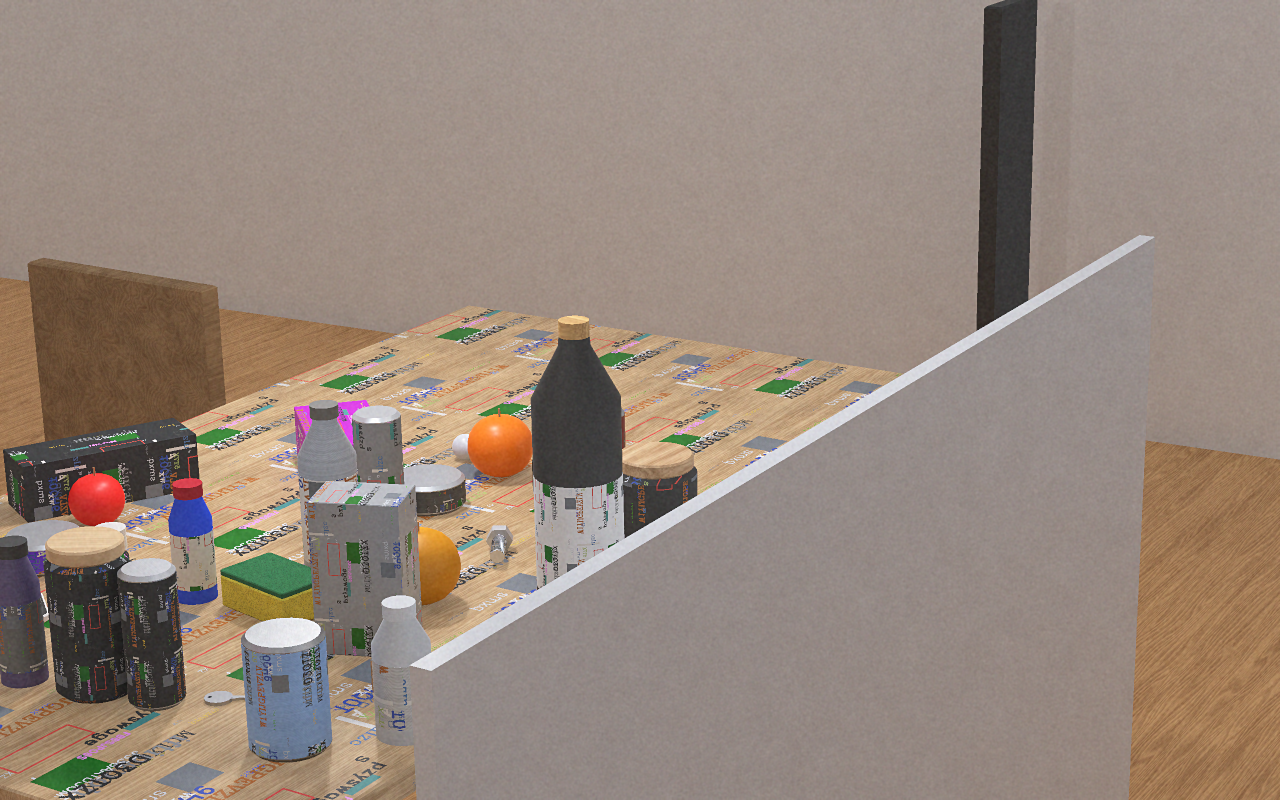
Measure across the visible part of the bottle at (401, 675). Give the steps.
Real span: about 13.5 cm
Edges: (401, 595), (401, 745)
Span in the image = 745 - 595 = 150 px
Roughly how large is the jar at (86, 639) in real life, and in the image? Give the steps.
Real span: about 16.3 cm
Edges: (86, 527), (86, 703)
Span in the image = 703 - 527 = 176 px
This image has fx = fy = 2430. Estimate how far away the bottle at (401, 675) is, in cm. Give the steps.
Distance from the camera = focal length * real span / span in the image = 2430 * 13.5 / 150 = 218.7 cm
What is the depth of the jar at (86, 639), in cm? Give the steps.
Distance from the camera = focal length * real span / span in the image = 2430 * 16.3 / 176 = 225.1 cm
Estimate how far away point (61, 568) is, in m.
2.23
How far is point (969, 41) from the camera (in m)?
5.27
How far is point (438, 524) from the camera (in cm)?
269.6
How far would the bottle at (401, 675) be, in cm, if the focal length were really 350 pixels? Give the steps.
Distance from the camera = focal length * real span / span in the image = 350 * 13.5 / 150 = 31.5 cm
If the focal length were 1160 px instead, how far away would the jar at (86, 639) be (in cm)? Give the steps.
Distance from the camera = focal length * real span / span in the image = 1160 * 16.3 / 176 = 107.4 cm
